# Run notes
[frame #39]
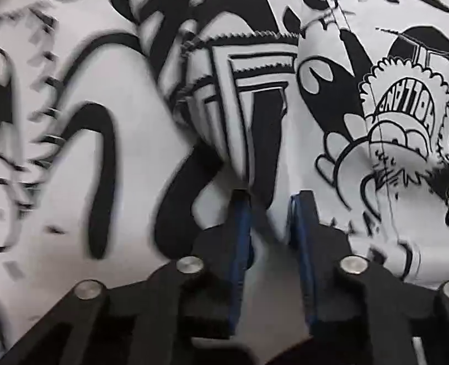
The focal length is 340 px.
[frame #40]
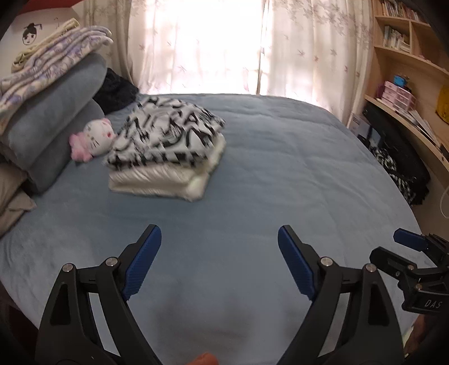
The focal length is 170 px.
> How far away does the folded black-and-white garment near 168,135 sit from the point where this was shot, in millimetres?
462 mm.
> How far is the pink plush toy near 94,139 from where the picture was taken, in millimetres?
595 mm.
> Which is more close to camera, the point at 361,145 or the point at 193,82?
The point at 361,145.
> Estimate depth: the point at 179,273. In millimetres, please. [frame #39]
80 mm.
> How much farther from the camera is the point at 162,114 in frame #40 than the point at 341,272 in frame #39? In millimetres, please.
444 mm.
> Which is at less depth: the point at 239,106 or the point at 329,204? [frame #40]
The point at 329,204.
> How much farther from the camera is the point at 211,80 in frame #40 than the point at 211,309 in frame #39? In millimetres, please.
1261 mm.
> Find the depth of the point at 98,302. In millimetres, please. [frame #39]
70 mm.
